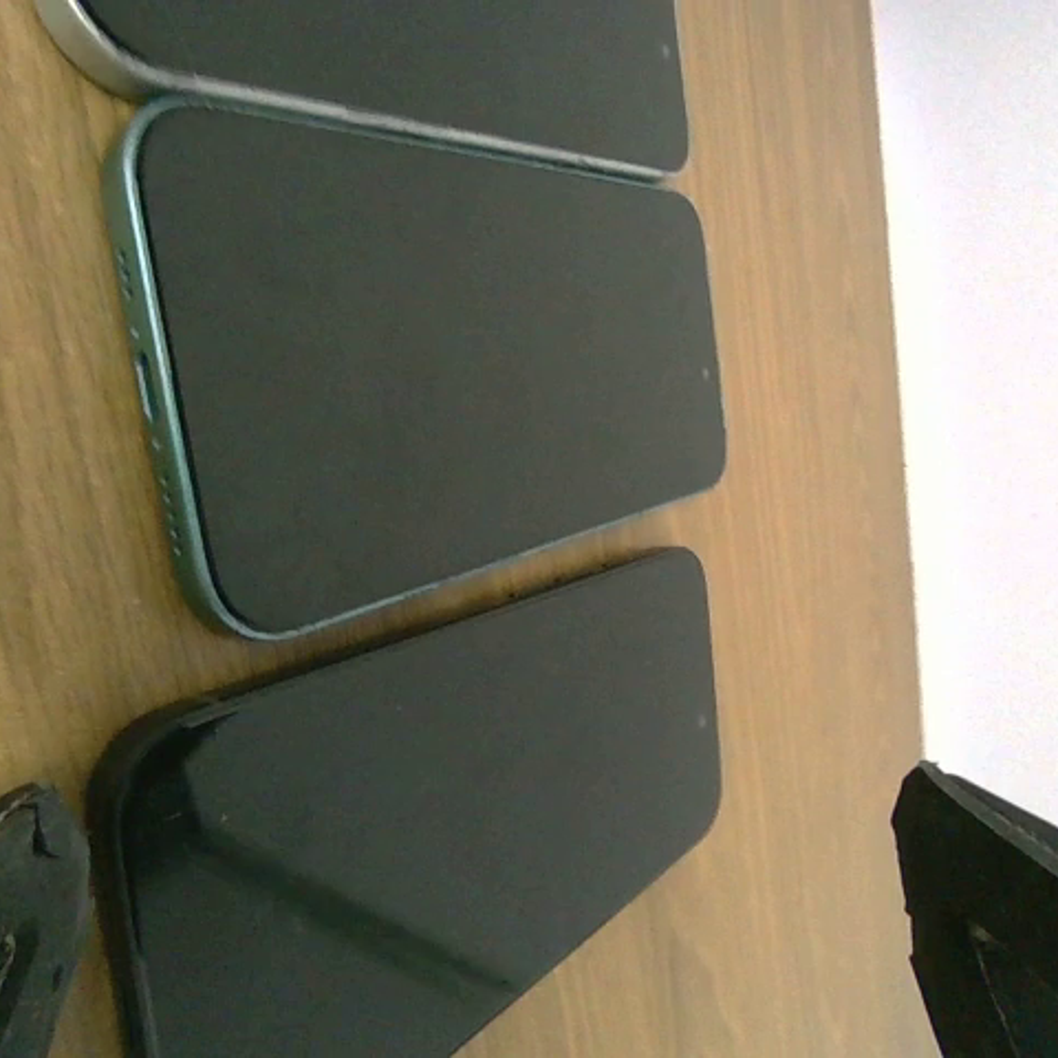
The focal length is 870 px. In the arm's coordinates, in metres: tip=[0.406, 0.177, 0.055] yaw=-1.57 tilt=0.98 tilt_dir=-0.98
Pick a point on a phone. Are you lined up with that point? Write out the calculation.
Phone: at (347, 854)
Where the gripper would land if lowered straight down: (304, 781)
Offset right in the picture: about 0.007 m
Offset up in the picture: about -0.012 m
Picture right, in the arm's axes = (cos(yaw), sin(yaw)) = (cos(-1.57), sin(-1.57)) = (0.001, -1.000)
Picture up, in the arm's axes = (-sin(yaw), cos(yaw)) = (1.000, 0.001)
Move = offset right * picture right + offset up * picture up = 0.007 * (0.001, -1.000) + (-0.012) * (1.000, 0.001) = (-0.012, -0.007) m
Target = tip + move = (0.406, 0.177) + (-0.012, -0.007) = (0.394, 0.170) m
Distance to move = sqrt((-0.012)^2 + (-0.007)^2) = 0.014 m
Lined up (within 0.02 m)? 0.014 < 0.02, so yes
